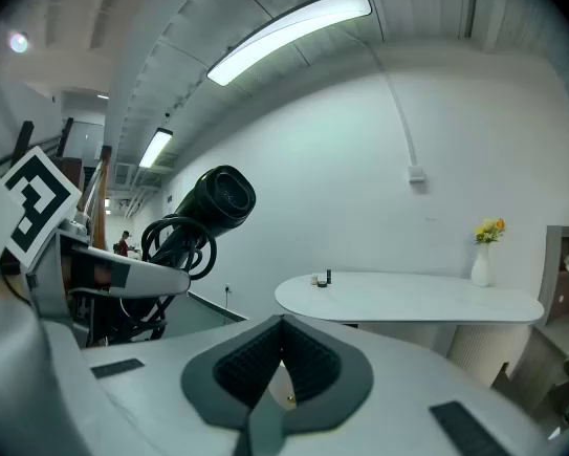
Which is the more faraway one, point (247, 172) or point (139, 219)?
point (139, 219)
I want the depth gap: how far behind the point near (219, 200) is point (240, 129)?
about 4.8 ft
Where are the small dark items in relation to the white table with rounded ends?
On top of it
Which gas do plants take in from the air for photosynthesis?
Carbon dioxide
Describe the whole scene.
A wide-angle view shows a bright indoor room with white walls and long ceiling lights. A dark gripper reaches over a pale surface in front, and a black cylinder-shaped object with a looped cable is on the left. Farther back there is a white table with rounded ends and some flowers.
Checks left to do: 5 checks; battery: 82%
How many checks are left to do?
5 checks
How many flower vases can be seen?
One
